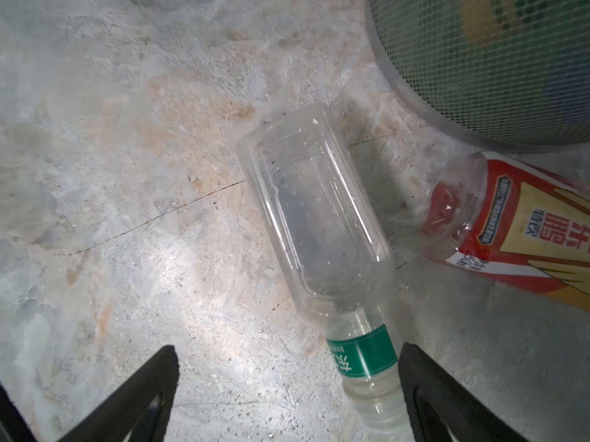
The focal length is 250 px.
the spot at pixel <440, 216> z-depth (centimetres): 16
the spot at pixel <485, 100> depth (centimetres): 13
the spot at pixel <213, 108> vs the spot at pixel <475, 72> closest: spot at pixel <475, 72>
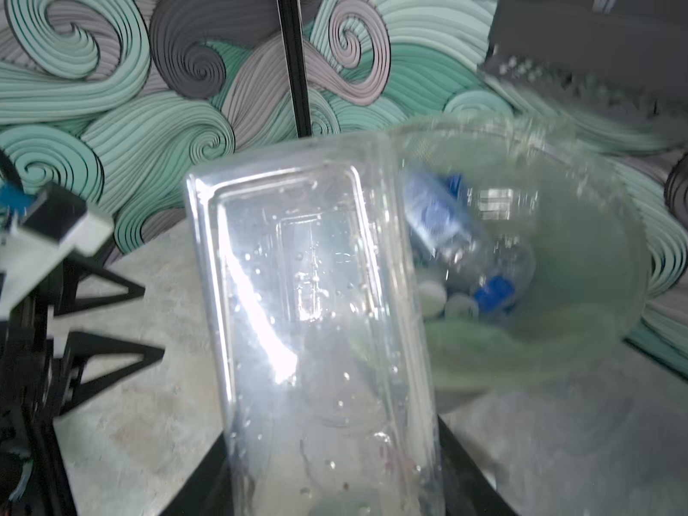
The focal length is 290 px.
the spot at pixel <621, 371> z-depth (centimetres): 45
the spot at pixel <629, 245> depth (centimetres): 23
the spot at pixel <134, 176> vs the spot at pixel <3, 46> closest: spot at pixel <3, 46>
